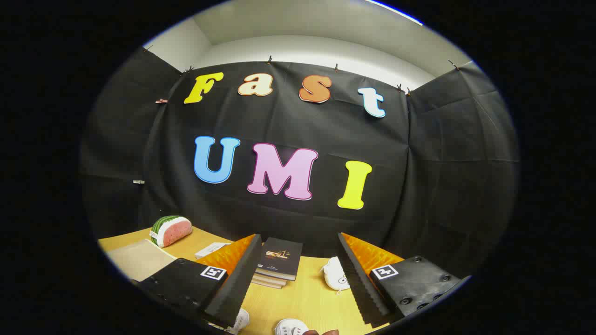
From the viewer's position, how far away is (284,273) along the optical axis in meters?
0.373

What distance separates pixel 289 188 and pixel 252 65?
3.387ft

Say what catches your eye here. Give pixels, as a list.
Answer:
- watermelon-slice toy (171, 230)
- table (303, 298)

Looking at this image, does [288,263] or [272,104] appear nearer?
[288,263]

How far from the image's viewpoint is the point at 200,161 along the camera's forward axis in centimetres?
77.3

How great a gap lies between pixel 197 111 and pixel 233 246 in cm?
108.9

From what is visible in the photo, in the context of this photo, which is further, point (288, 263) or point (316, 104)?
point (316, 104)

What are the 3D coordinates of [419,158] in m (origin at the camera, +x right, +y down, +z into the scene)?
(0.723, -0.106, 0.730)

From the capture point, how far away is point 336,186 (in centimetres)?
80.5

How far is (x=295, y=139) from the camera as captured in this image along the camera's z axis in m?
0.793

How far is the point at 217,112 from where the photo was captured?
2.576 ft

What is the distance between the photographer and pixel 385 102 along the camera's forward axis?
0.820 meters

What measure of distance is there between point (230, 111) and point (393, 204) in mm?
1207

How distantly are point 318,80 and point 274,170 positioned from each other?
706mm

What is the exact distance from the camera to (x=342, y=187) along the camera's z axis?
0.806m

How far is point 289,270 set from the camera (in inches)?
15.49

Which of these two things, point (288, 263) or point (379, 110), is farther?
point (379, 110)

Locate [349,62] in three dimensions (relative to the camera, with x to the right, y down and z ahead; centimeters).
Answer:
(37.8, -100.2, 84.3)
